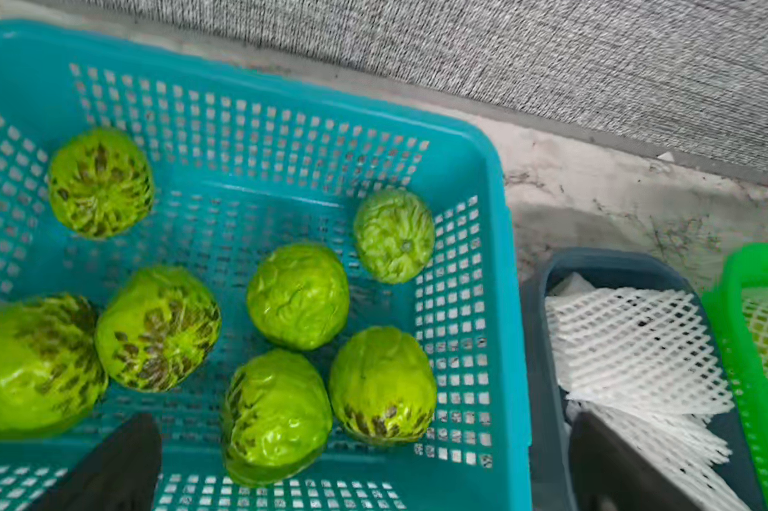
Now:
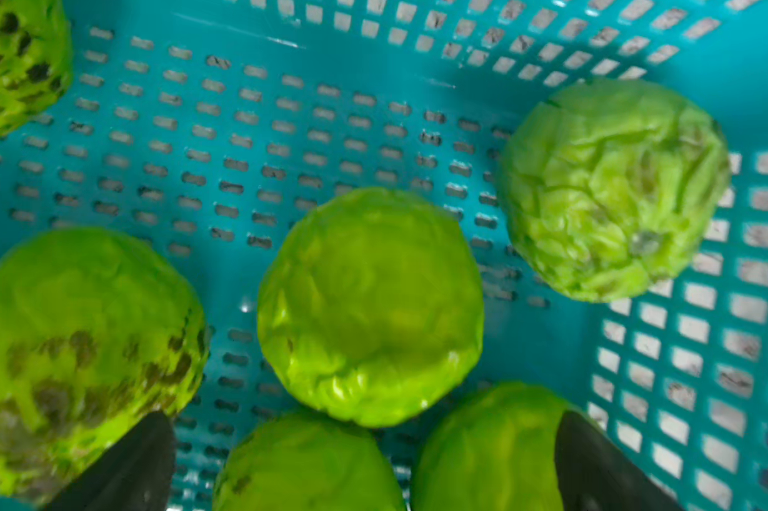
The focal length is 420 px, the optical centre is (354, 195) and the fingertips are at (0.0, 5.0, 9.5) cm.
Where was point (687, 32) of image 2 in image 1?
[408, 171]
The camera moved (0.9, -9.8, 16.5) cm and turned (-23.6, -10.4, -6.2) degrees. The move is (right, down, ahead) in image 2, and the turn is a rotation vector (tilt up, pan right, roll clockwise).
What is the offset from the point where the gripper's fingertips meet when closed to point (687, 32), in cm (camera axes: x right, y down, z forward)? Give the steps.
Match in image 1: (408, 171)
Lens distortion: small
Corrected for the turn = (408, 171) rotated by (23.6, 10.4, 6.2) degrees = (514, -11)
Parallax in x = 514 - 687 = -173 px
Pixels from centre = 514 - 354 = 160 px
Depth = (focal length * move right - pixels from centre * move ahead) / parallax = (420 * 0.9 - 160 * 16.5) / (-173) = (378 - 2640) / (-173) = -2262 / (-173) = 13.1 cm
Right of the camera ~ 10.4 cm
Down from the camera ~ -4.8 cm
Offset = (right, down, depth) - fingertips = (10.4, -4.8, 13.1) - (0.0, 5.0, 9.5) = (10.4, -9.8, 3.6) cm
Between the fingers? no
